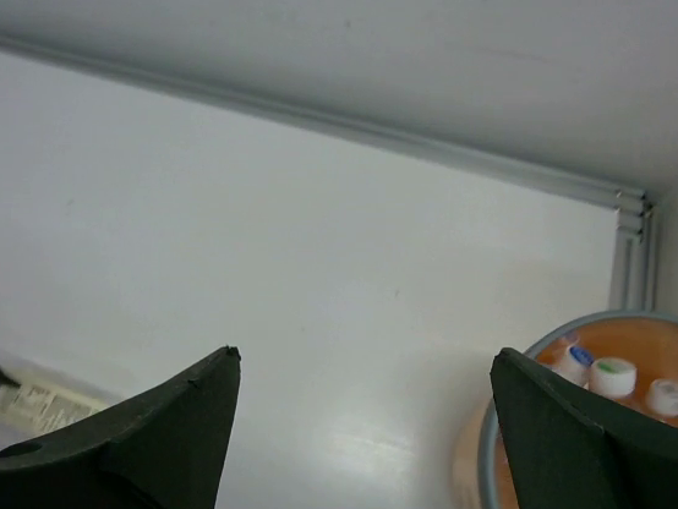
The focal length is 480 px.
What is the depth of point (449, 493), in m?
0.542
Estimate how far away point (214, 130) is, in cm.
71.8
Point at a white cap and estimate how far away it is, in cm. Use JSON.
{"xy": [614, 376], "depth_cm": 37.4}
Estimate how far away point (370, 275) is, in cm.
63.7
